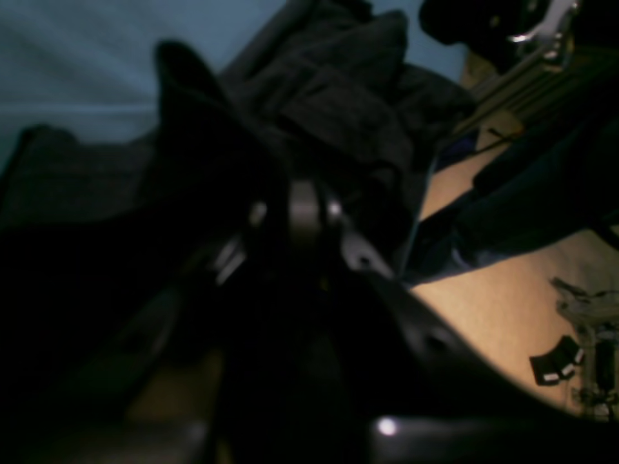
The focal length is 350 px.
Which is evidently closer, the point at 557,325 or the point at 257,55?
the point at 257,55

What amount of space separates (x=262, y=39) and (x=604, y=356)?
2234 mm

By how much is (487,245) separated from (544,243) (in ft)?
0.41

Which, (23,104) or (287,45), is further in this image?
(287,45)

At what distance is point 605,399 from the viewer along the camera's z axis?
162.9cm

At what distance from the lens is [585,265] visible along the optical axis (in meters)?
2.10

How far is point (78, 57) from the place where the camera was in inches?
8.41

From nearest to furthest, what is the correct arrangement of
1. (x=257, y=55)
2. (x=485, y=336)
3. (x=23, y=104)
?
1. (x=23, y=104)
2. (x=257, y=55)
3. (x=485, y=336)

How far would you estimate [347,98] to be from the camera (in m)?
0.24

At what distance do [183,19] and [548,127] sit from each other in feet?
2.54

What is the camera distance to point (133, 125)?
0.21 meters

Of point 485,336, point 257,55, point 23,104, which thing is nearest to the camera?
point 23,104

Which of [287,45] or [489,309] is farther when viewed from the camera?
[489,309]

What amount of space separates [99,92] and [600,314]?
7.149 feet

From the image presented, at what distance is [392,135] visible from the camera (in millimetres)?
224

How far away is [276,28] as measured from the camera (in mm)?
273

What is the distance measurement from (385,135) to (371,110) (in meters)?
0.03

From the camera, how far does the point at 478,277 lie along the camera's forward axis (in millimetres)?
1608

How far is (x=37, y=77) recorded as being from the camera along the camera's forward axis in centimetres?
19.8

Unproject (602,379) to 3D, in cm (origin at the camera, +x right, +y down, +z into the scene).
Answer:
(137.8, 69.8, 168.6)

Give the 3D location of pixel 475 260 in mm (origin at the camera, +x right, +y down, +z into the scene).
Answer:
(439, 76, 948)

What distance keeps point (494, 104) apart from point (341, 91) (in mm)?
636

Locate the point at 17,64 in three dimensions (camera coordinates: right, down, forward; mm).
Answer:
(-171, -98, 195)
